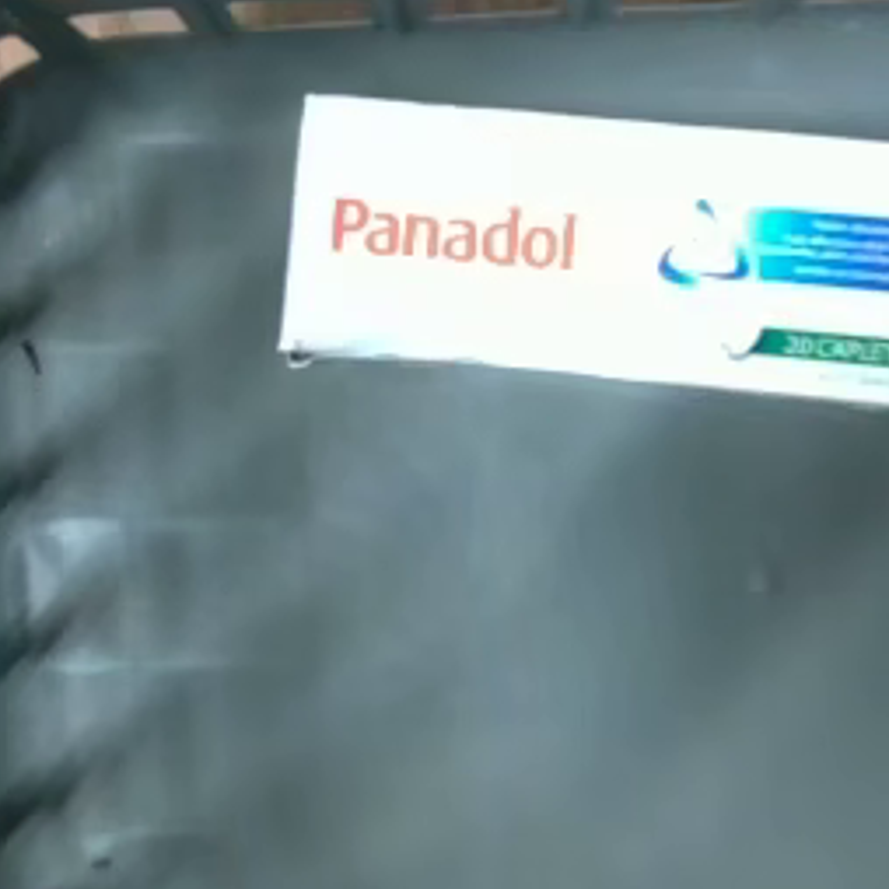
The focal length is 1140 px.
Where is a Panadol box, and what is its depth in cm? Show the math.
Position in the image: (600, 246)
Opposite edges: (601, 377), (623, 119)
Apparent span = √((623 - 601)² + (377 - 119)²) = 259 px
Real span ≈ 4.9 cm
Depth = focal length × real span / apparent span = 1140 × 4.9 / 259 = 21.6 cm
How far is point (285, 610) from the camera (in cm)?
24.5
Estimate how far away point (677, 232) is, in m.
0.214
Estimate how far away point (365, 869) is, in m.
0.246
